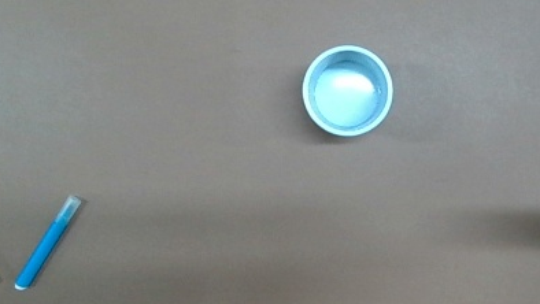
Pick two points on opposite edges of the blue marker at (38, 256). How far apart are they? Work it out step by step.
Physical span ≈ 13.6 cm
Edge pixels: (18, 289), (77, 197)
Span in the image = √((77 - 18)² + (289 - 197)²) = 109 px
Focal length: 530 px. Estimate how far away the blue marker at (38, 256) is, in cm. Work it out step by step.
Distance = focal length · physical span / span in the image = 530 · 13.6 / 109 = 66.1 cm
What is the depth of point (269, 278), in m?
0.652
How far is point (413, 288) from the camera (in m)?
0.651
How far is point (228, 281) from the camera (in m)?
0.653
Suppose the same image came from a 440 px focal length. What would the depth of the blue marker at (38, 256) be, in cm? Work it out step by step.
Distance = focal length · physical span / span in the image = 440 · 13.6 / 109 = 54.9 cm
